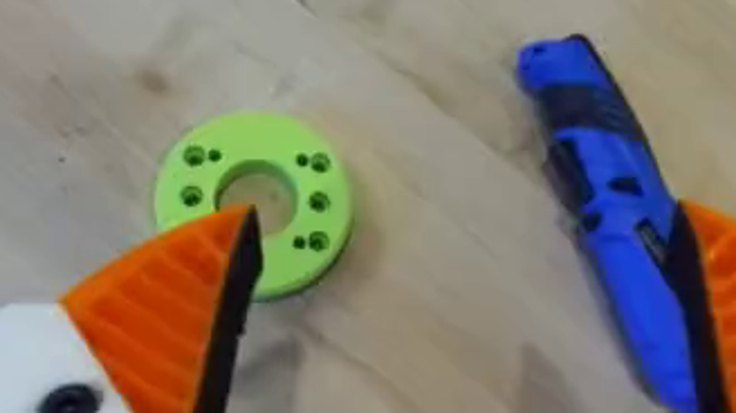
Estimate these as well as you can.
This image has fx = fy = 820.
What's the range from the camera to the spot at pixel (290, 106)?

42.6cm

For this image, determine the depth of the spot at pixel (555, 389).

41.0cm

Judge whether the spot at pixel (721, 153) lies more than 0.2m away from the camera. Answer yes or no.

Yes

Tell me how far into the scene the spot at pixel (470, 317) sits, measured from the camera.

41.3cm

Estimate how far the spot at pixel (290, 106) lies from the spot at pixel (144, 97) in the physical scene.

7.0cm

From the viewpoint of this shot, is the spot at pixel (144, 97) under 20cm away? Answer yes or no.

No

